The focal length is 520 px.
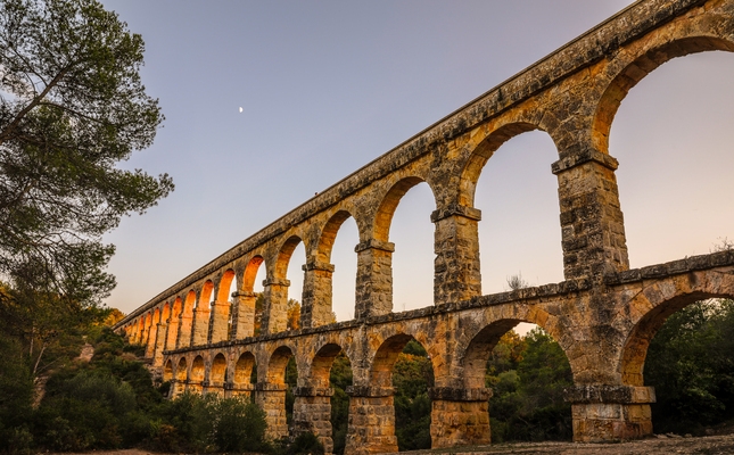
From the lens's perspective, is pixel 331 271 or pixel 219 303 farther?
pixel 219 303

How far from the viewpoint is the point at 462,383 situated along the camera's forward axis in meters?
9.23

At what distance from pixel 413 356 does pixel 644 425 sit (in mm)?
19068

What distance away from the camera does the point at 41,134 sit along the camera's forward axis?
8.85 m

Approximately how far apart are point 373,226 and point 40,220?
22.8 ft

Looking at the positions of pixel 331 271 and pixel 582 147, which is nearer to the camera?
pixel 582 147

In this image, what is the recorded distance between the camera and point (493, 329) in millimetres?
9125

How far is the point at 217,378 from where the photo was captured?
66.7 ft

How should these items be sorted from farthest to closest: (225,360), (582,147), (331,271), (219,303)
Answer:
1. (219,303)
2. (225,360)
3. (331,271)
4. (582,147)

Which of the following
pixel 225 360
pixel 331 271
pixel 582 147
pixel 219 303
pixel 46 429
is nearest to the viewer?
pixel 582 147

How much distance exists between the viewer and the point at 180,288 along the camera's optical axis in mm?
29250

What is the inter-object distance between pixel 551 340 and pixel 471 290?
35.1 ft

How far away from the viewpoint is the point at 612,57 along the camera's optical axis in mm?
8250

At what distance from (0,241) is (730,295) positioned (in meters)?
10.9

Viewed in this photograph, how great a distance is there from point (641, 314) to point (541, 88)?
4336mm

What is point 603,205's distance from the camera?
314 inches

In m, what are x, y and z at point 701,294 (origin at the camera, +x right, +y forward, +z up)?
(4.13, 6.42, -0.82)

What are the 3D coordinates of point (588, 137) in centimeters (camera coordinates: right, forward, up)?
(352, 826, 143)

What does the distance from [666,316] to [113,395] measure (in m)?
14.4

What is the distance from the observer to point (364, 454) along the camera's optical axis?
438 inches

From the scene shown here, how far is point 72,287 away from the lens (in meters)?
9.52

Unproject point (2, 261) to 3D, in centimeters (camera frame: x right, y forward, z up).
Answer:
(-642, 919, -59)

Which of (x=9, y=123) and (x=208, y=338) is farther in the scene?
(x=208, y=338)
